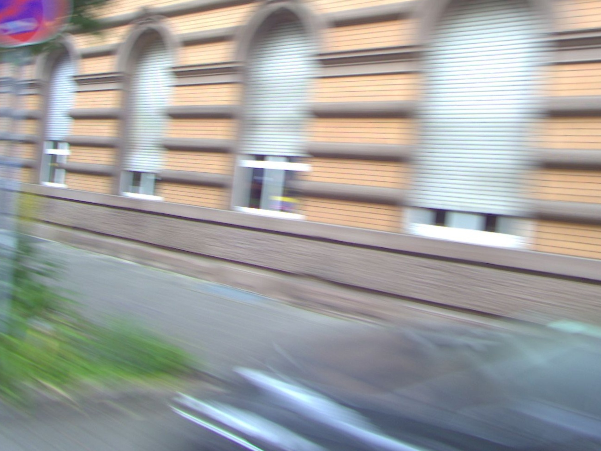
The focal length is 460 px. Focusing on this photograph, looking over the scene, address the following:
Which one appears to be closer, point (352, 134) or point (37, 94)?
point (352, 134)

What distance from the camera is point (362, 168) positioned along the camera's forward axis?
254 inches

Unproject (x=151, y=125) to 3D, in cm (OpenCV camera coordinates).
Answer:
(-307, -197, 937)

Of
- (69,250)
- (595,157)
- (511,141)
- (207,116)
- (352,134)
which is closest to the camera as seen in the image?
(595,157)

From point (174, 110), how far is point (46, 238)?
4712 millimetres

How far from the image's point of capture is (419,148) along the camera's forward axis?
6278 millimetres

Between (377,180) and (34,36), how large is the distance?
4292mm

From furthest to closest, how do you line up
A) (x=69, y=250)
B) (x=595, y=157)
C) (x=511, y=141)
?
1. (x=69, y=250)
2. (x=511, y=141)
3. (x=595, y=157)

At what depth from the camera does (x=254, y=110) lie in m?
8.00

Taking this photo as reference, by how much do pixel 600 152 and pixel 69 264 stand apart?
802 centimetres

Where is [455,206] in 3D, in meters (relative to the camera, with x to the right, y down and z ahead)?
(2.08, -0.25, 6.08)

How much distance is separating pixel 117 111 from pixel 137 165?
112 centimetres

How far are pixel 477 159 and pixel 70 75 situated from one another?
9.72 meters

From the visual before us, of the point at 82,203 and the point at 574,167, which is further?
the point at 82,203

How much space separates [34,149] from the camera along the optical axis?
37.1ft

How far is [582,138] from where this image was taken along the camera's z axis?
504 cm

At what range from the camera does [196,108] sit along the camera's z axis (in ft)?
26.7

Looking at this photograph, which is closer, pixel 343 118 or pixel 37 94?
pixel 343 118

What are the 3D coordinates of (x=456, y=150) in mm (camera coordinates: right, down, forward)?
(2106, -975, 6127)

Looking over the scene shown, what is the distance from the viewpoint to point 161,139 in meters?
8.58

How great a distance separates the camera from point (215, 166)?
7.94 metres

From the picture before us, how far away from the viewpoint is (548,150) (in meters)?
5.16

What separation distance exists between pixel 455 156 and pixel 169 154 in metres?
5.20
